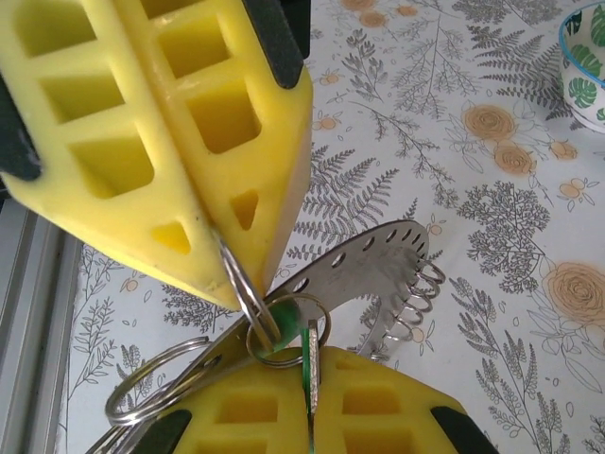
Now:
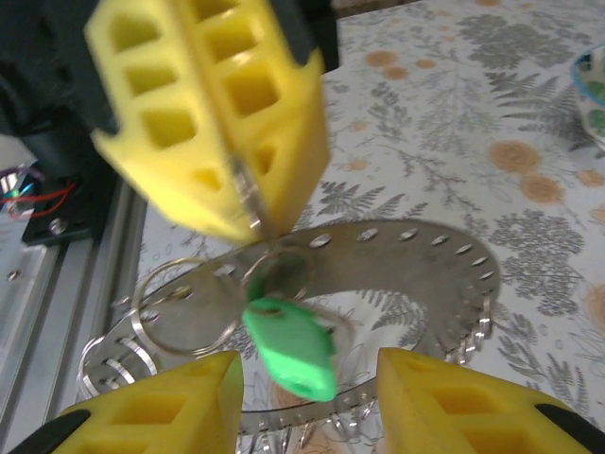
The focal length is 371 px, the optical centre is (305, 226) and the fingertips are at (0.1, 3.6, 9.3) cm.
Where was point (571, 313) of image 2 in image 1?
[530, 290]
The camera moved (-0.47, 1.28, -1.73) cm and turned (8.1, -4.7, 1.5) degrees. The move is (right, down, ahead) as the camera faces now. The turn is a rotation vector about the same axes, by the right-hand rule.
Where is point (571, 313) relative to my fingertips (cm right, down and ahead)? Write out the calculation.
In image 1: (530, 290)
Lens distortion: small
Corrected for the turn = (530, 290) rotated by (-8.1, 4.7, -1.5) degrees = (586, 344)
Disparity in y = 344 - 313 = 31 px
Pixels from centre = 344 - 226 = 118 px
Depth = (focal length × move down - pixels from centre × move ahead) / disparity = (371 × 1.28 - 118 × (-1.73)) / 31 = (474.88 - (-204.14)) / 31 = 679.02 / 31 = 21.9 cm
Right of the camera ≈ 16.0 cm
Down from the camera ≈ 5.2 cm
From the fingertips = (right, down, depth) - fingertips = (16.0, 5.2, 21.9) - (0.1, 3.6, 9.3) = (15.9, 1.6, 12.6) cm
Between the fingers? no
